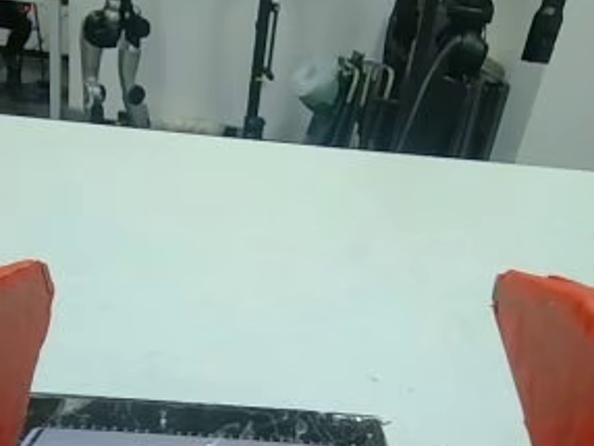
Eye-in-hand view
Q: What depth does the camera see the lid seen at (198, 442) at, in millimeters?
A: It's 159 millimeters away.
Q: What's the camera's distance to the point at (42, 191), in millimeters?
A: Close to 392 millimeters.
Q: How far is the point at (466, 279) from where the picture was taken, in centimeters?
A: Its depth is about 35.7 centimeters.
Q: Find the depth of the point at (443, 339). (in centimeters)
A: About 28.5 centimeters.
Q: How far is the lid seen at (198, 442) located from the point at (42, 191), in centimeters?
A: roughly 27.9 centimeters
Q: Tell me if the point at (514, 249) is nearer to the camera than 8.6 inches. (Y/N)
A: N
